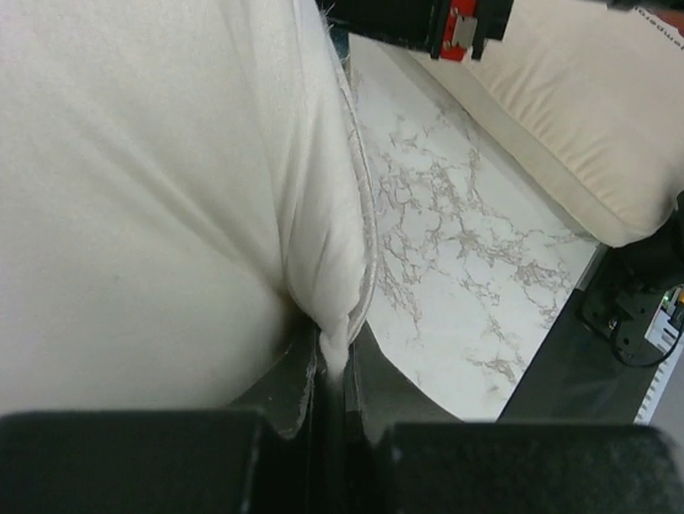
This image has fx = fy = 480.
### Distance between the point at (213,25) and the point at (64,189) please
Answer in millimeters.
Around 56 mm.

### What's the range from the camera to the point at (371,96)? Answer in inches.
I'd estimate 18.8 in.

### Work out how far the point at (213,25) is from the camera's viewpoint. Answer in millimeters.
121 mm.

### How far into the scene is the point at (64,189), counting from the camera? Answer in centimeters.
The camera is 12.1 cm from the point at (64,189).

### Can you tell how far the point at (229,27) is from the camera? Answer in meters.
Approximately 0.122 m.

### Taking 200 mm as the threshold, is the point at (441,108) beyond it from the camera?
yes

